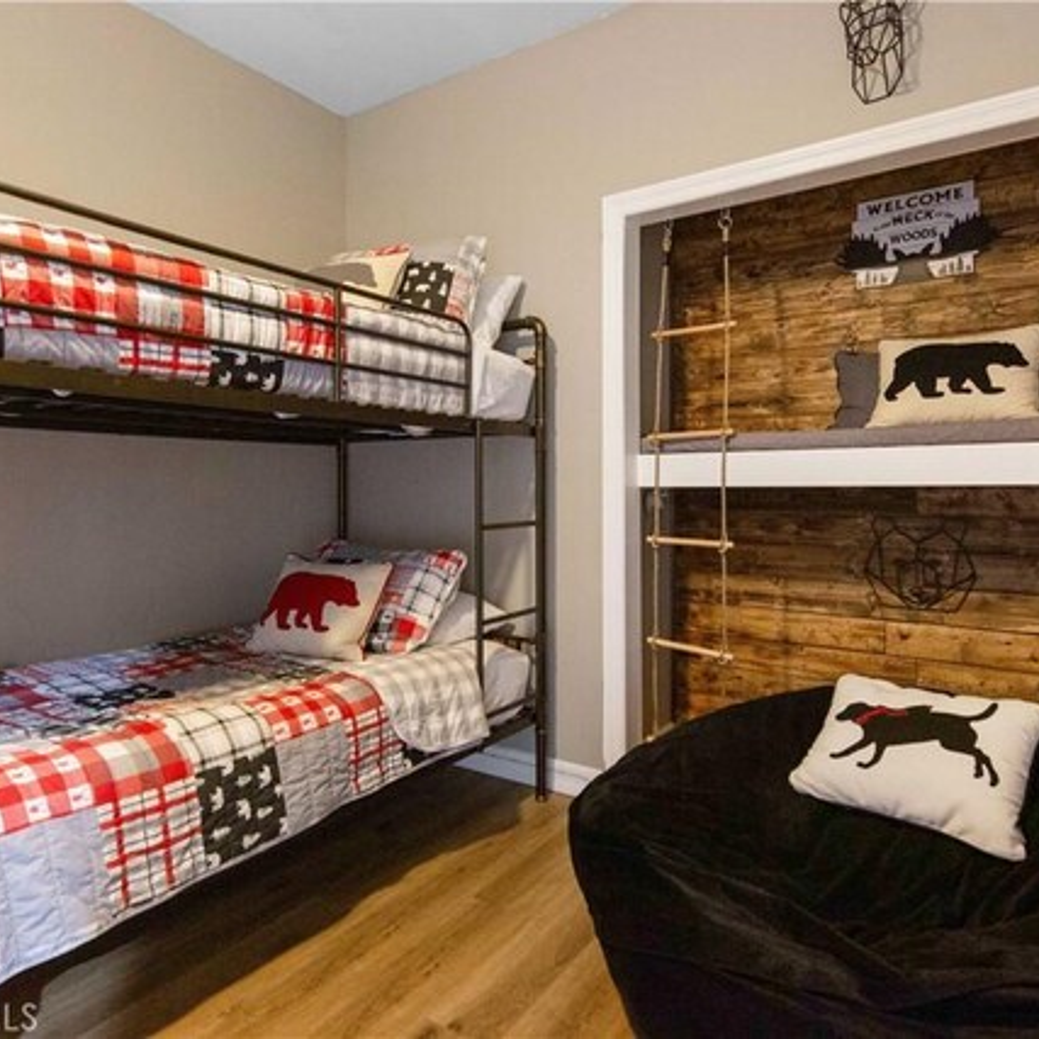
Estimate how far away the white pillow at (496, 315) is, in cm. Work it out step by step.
Opposite edges: (513, 274), (476, 349)
True span ≈ 29.4 cm
Apparent span = sqrt((513 - 476)^2 + (349 - 274)^2) = 84 px
Focal length ≈ 770 px
Depth = focal length * true span / apparent span = 770 * 29.4 / 84 = 269.5 cm
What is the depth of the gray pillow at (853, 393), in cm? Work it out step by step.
Opposite edges: (856, 349), (856, 428)
True span ≈ 26.3 cm
Apparent span = 428 - 349 = 79 px
Depth = focal length * true span / apparent span = 770 * 26.3 / 79 = 256.3 cm
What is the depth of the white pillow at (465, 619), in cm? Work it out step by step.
Opposite edges: (428, 645), (487, 601)
True span ≈ 25.0 cm
Apparent span = sqrt((487 - 428)^2 + (645 - 601)^2) = 74 px
Depth = focal length * true span / apparent span = 770 * 25.0 / 74 = 260.1 cm
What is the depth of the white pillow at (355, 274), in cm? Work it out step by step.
Opposite edges: (310, 270), (411, 255)
True span ≈ 35.5 cm
Apparent span = sqrt((411 - 310)^2 + (270 - 255)^2) = 102 px
Depth = focal length * true span / apparent span = 770 * 35.5 / 102 = 268.0 cm
